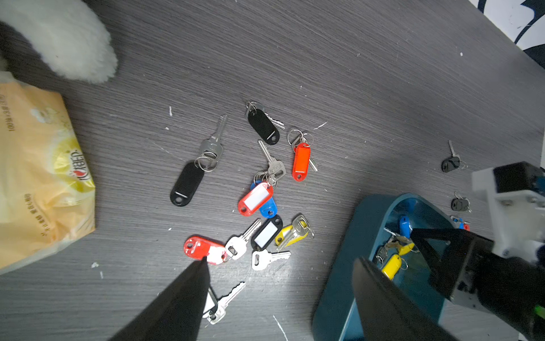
Suppose a haze effect is added that grows stronger toward the bottom of the picture; which of the red-tagged key seen at (260, 194) or the bare silver key seen at (214, 317) looks hazier?
The bare silver key
If fog creeps into the image from the bottom edge, which of the red-tagged key seen at (260, 194) or the bare silver key seen at (214, 317) is swallowed first?
The bare silver key
